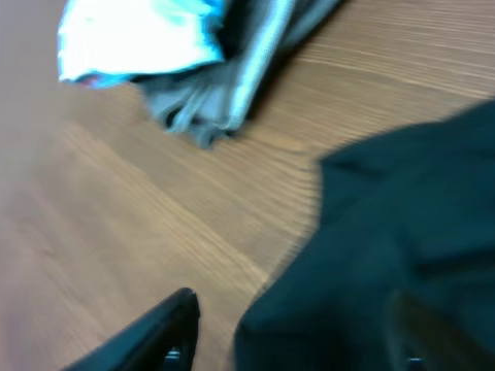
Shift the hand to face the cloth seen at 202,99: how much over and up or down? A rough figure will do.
Left: 93 mm, then up: 8 mm.
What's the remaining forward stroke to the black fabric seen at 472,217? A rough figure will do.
Around 137 mm.
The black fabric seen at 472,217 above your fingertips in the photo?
Yes.
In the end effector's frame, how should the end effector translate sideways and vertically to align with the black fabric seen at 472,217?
Right: 129 mm, then down: 50 mm.
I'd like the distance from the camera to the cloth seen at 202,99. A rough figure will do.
Around 341 mm.
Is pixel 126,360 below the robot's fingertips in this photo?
Yes.
